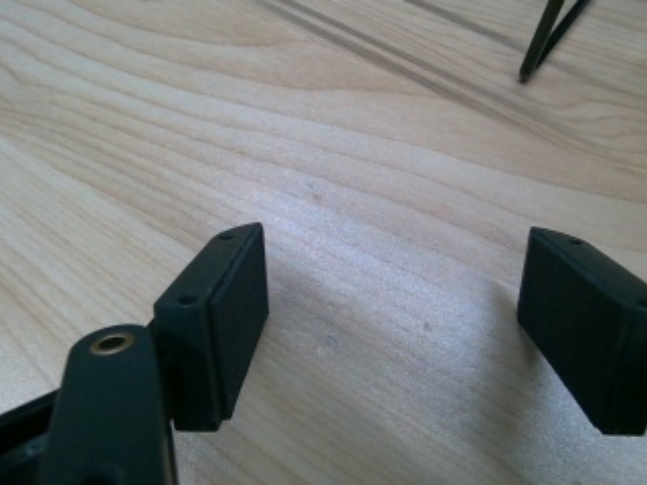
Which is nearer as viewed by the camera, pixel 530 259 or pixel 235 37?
pixel 530 259

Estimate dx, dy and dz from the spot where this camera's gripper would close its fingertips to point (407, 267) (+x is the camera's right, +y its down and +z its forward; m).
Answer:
(0.004, 0.000, 0.000)

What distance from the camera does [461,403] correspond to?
95 millimetres

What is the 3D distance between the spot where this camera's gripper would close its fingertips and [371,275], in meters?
0.006

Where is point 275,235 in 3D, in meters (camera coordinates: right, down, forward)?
(-0.012, -0.002, 0.119)

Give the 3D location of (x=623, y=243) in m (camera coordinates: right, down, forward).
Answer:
(0.081, 0.000, 0.111)

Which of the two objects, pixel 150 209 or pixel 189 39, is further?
pixel 189 39

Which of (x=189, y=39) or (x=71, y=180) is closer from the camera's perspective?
(x=71, y=180)

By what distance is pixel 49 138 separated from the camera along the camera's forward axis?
0.140m

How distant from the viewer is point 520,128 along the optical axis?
0.132 metres

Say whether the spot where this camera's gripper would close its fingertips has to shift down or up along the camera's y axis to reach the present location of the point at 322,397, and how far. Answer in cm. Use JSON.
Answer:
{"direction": "down", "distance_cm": 2.8}

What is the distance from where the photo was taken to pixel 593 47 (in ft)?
0.488

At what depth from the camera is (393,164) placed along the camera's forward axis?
0.420ft

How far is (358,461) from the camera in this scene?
0.091 metres

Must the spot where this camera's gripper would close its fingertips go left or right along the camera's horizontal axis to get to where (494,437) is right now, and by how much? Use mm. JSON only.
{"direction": "right", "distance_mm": 19}

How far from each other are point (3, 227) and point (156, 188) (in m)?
0.041

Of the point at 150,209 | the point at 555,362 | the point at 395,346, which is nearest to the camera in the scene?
the point at 555,362

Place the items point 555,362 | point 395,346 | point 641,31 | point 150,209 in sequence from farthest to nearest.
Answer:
point 641,31
point 150,209
point 395,346
point 555,362

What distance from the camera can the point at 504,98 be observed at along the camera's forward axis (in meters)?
0.139

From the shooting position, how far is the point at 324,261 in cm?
11.4

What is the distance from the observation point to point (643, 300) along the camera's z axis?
0.202ft

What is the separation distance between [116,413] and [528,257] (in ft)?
0.248

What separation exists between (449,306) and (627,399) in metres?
0.046

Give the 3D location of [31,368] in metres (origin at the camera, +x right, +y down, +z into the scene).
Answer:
(-0.066, 0.029, 0.105)

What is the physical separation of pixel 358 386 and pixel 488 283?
0.041m

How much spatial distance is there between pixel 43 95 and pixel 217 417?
5.19 inches

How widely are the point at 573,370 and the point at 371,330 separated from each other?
45mm
